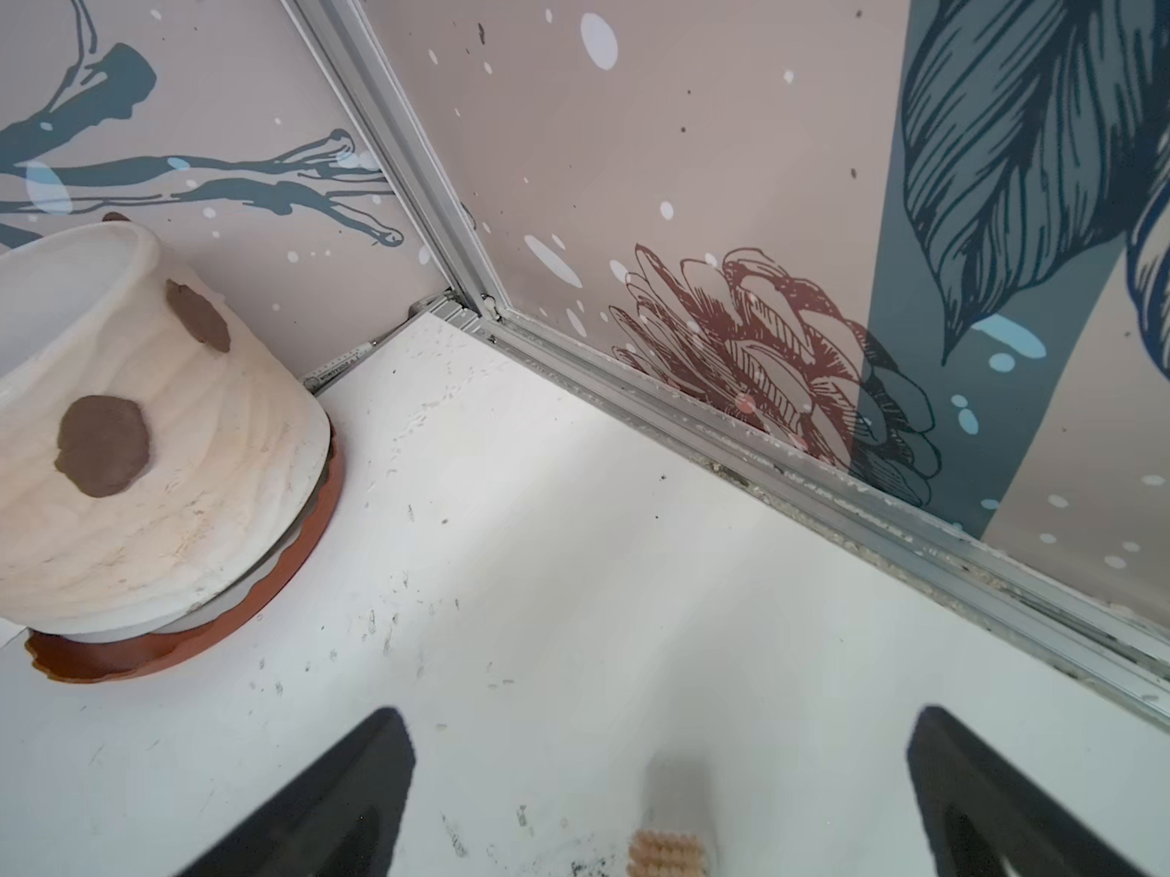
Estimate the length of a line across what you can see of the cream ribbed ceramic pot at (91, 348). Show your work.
True size ~ 22.1 cm
Edge pixels: (131, 224), (131, 626)
Size in the image = 626 - 224 = 402 px
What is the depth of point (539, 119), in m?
0.323
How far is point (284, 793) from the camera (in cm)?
7.1
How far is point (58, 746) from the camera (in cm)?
30.9
